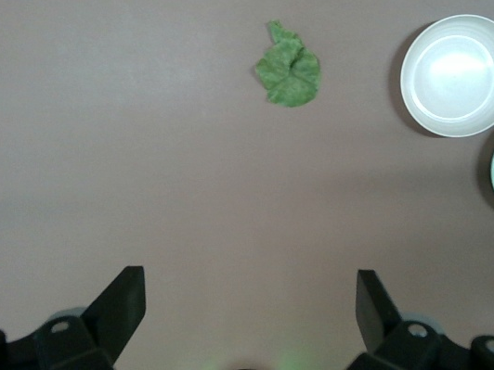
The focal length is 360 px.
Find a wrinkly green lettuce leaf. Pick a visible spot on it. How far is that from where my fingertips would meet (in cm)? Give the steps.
Where the fingertips would meet: at (251, 287), depth ≈ 16.4 cm
Wrinkly green lettuce leaf: at (288, 70), depth ≈ 59.5 cm
Forward = object depth − fingertip depth = 59.5 − 16.4 = 43.1 cm
Right of the fingertips ≈ 3.4 cm
Down from the fingertips ≈ -19.5 cm
Straight-line distance = √(forward² + right² + down²) = √(43.1² + 3.4² + (-19.5)²) = 47.4 cm
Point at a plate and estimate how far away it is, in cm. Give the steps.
Location: (461, 69)
Edge pixels: (461, 15), (461, 135)
Span in pixels = 135 − 15 = 120 px
True span ≈ 19.6 cm
Depth = focal length × true span / span in pixels = 360 × 19.6 / 120 = 58.8 cm
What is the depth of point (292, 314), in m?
0.684
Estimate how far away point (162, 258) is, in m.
0.666
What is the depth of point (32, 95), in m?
0.618
